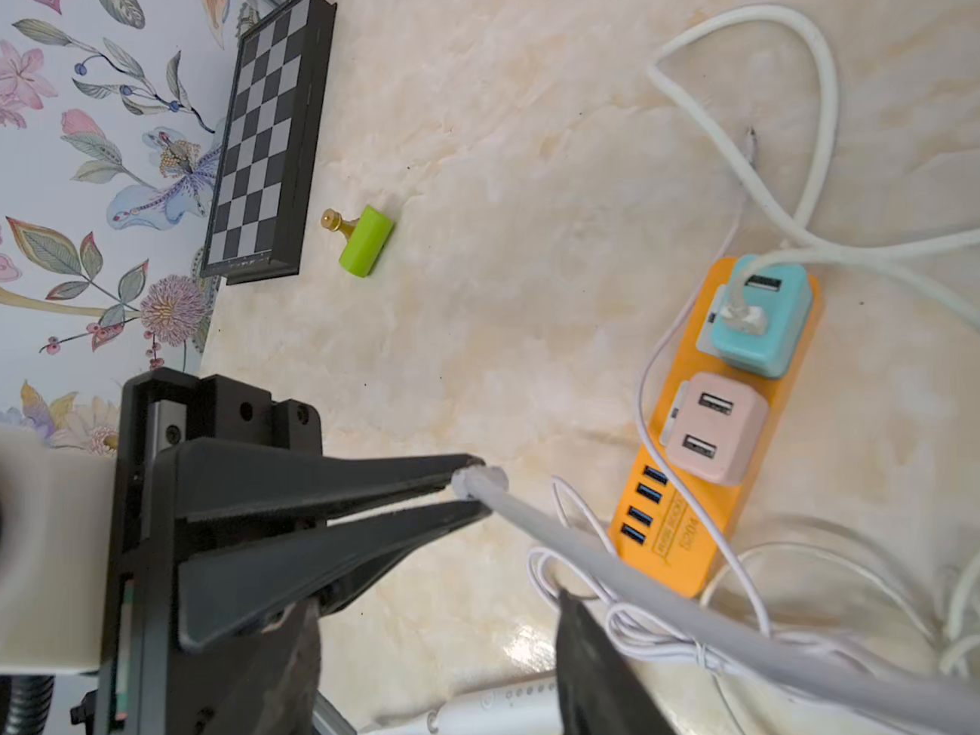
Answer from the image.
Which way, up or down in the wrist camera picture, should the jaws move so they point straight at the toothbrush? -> down
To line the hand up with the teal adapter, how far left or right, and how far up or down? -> 13.8cm right, then 1.6cm up
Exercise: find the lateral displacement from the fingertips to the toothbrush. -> 4.6cm right
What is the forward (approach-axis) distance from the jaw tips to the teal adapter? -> 13.3cm
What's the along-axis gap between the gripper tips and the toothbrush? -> 11.8cm
